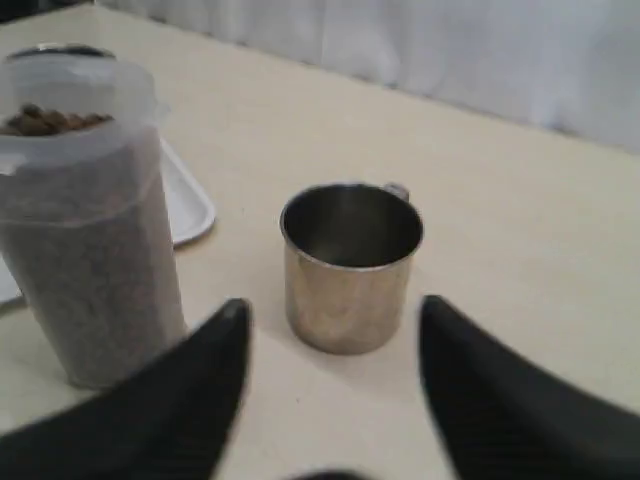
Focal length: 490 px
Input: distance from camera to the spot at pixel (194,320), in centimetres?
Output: 31.4 centimetres
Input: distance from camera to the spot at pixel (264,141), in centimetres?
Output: 51.2 centimetres
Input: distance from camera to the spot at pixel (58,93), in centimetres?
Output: 23.3 centimetres
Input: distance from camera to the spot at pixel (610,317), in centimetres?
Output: 33.1 centimetres
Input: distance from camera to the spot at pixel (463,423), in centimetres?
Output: 9.1 centimetres
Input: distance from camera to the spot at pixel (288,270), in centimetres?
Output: 28.1 centimetres
